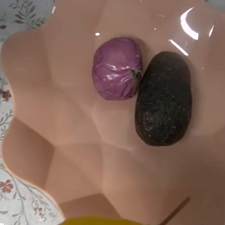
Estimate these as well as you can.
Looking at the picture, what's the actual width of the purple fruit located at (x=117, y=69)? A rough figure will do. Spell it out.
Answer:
five centimetres
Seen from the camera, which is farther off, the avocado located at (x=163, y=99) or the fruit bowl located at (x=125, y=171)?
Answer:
the fruit bowl
